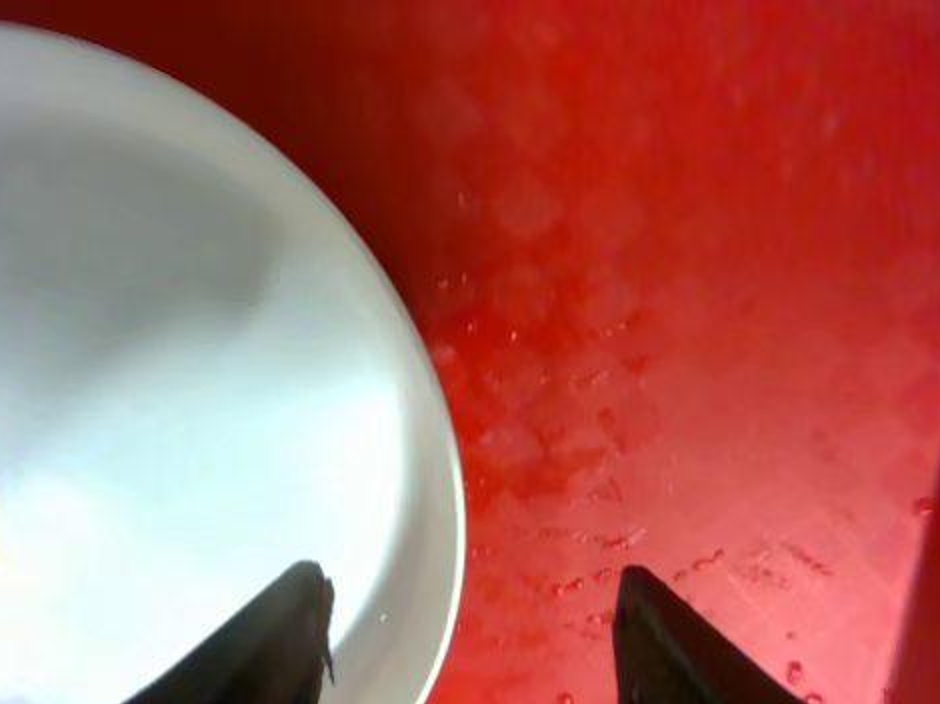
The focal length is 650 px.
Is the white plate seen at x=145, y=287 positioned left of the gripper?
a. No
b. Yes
b
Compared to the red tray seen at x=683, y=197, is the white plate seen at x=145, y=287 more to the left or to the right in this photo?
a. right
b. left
b
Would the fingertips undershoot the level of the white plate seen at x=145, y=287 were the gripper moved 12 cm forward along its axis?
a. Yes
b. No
b
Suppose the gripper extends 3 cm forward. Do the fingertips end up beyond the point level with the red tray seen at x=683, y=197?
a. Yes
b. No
b
